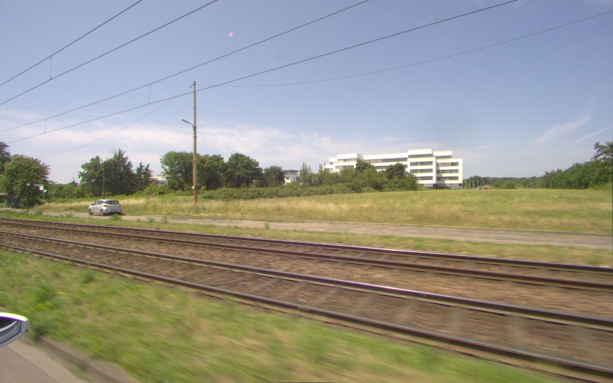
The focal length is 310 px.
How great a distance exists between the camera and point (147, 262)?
27.8ft

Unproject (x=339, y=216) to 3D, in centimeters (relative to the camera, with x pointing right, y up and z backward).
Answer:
(196, -110, -1900)

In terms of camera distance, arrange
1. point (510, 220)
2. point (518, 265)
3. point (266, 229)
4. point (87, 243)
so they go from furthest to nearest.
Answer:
point (510, 220), point (266, 229), point (87, 243), point (518, 265)

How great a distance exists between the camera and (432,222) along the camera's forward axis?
16468mm

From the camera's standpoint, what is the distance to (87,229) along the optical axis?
610 inches

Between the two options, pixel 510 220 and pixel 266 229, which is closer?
pixel 266 229

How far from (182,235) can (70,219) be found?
13.6m

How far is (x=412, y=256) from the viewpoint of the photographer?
8.67 m

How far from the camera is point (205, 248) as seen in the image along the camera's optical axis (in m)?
10.1

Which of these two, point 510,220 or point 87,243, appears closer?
point 87,243

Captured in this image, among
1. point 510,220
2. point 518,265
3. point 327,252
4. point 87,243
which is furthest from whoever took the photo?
point 510,220

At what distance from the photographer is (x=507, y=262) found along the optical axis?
7577mm

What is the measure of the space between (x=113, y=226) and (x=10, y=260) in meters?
11.3

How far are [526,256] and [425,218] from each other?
8.88 meters

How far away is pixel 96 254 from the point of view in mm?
9884

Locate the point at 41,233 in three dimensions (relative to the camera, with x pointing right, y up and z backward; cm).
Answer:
(-1258, -166, -1485)

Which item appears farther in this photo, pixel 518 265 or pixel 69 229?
pixel 69 229

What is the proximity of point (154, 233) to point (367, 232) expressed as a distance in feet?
32.6

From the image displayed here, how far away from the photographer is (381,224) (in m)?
16.9

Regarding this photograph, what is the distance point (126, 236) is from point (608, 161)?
7982 centimetres

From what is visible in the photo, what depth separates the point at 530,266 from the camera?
7.32 m

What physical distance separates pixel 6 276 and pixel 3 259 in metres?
1.68

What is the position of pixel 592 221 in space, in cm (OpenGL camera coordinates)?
(1259, -102, -1381)
